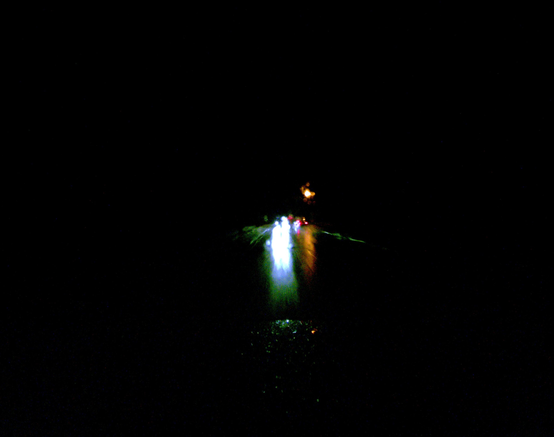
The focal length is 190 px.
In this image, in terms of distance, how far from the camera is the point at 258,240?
589 inches

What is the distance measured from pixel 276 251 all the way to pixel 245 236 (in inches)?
320

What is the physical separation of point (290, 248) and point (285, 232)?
11.5 m

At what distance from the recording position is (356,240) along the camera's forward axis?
41.4 ft

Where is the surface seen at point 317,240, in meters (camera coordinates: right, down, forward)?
(2.84, 1.44, 14.05)

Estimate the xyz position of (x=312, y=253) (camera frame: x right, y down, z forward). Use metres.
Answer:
(1.62, 1.55, 9.22)

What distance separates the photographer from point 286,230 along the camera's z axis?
87.2 ft

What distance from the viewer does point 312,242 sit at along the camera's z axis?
1280cm

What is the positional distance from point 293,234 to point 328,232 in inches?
146

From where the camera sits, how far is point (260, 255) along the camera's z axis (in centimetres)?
913

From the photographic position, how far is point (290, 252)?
9333 millimetres

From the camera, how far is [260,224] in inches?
1506

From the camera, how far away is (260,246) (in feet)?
40.4

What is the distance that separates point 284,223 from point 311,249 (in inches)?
1165

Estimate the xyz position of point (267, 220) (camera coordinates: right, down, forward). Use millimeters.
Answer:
(-2871, -129, 54673)

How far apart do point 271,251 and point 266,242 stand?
402cm

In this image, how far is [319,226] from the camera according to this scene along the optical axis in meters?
28.8

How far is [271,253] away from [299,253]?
1.39 meters

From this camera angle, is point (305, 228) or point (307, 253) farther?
point (305, 228)
